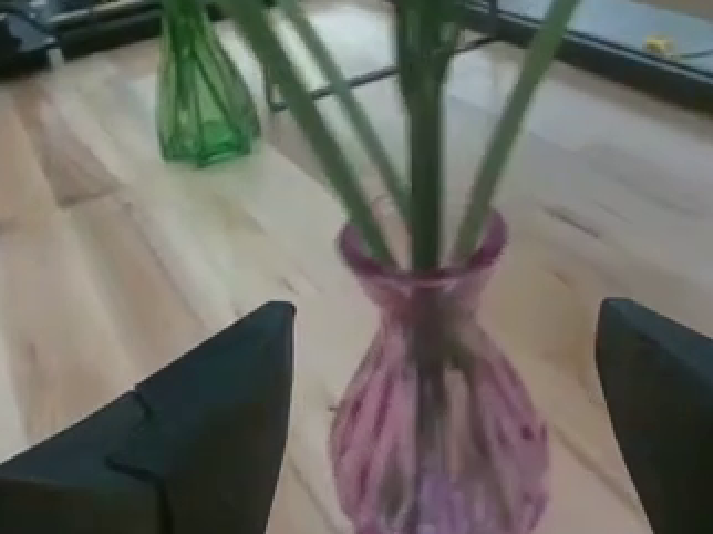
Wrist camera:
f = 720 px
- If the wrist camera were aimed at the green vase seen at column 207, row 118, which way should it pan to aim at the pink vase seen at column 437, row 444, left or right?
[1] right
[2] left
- 1
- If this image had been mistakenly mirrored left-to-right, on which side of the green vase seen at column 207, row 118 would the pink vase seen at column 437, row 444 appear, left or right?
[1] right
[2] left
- 2
